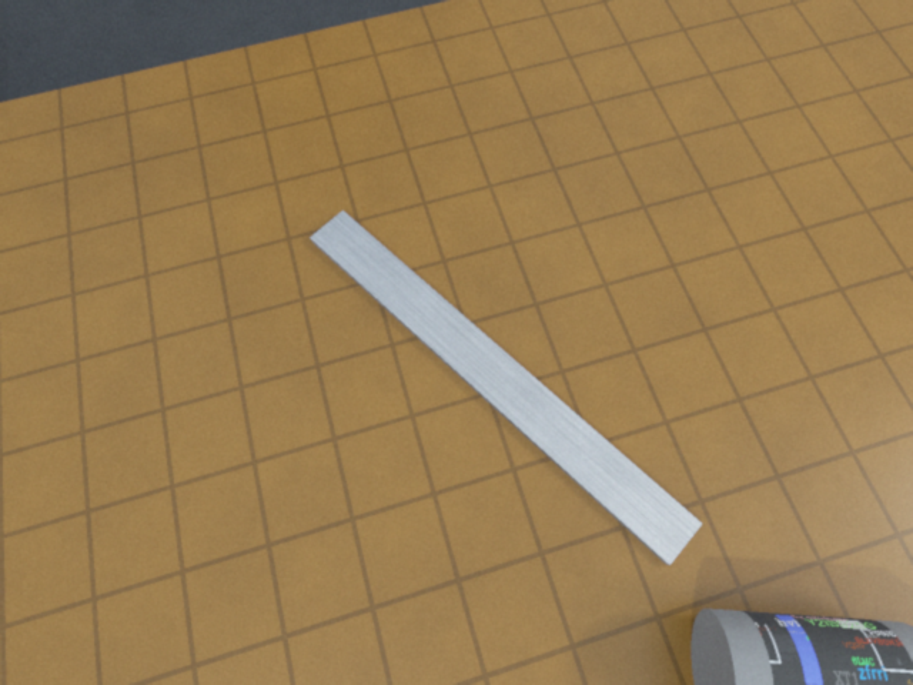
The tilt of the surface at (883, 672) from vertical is 76°.
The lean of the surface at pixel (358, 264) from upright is 90°.
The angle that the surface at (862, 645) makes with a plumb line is 53°.
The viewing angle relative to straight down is 22°.
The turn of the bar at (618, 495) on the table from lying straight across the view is 44°.
